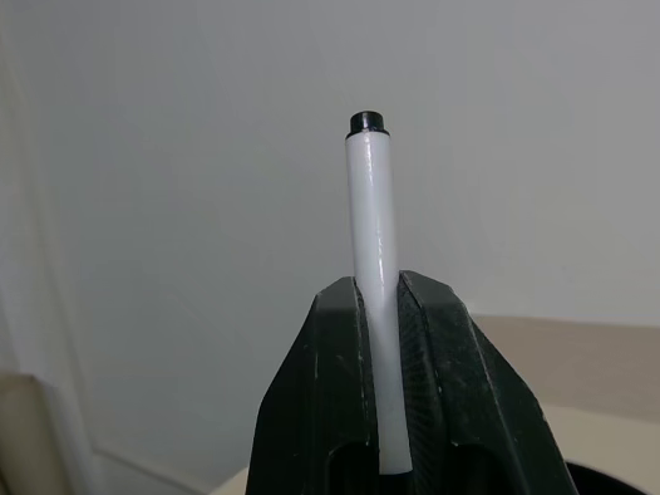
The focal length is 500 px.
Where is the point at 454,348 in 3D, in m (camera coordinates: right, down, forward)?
(0.017, 0.014, 0.069)

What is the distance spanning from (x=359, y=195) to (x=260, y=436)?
5.3 centimetres

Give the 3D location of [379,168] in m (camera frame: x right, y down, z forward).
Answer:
(0.010, -0.016, 0.100)

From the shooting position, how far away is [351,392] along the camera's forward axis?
0.063m

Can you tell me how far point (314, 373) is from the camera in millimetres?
66

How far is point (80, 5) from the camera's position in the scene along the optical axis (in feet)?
2.717

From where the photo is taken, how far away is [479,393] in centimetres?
6.2

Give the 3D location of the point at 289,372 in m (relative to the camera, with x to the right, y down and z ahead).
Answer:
(-0.006, 0.018, 0.069)

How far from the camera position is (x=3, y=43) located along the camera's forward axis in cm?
98.6

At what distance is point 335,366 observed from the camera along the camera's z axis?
67 millimetres

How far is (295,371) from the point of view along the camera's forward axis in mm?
69

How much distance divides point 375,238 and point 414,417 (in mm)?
37

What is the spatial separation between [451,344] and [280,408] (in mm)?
25

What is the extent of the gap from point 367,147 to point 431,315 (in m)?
0.041

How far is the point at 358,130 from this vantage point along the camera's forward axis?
0.337ft

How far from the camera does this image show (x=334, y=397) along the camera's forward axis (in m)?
0.063
